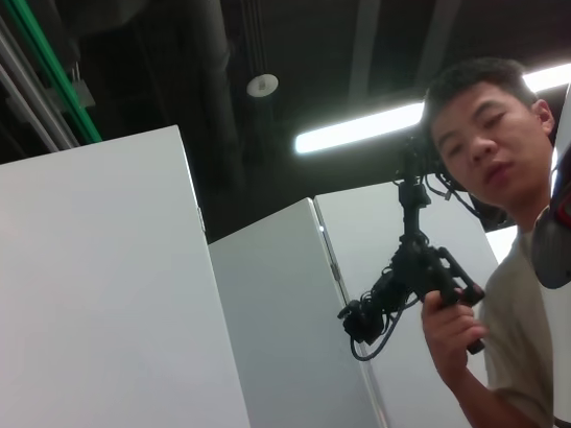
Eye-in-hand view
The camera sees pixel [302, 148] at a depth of three hundred seventy-six centimetres.
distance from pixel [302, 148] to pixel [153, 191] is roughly two hundred eighty-three centimetres
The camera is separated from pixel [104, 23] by two hundred sixty-four centimetres.
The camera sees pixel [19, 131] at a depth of two hundred ninety-four centimetres.
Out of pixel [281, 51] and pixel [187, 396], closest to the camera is pixel [187, 396].
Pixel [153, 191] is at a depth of ninety-seven centimetres.
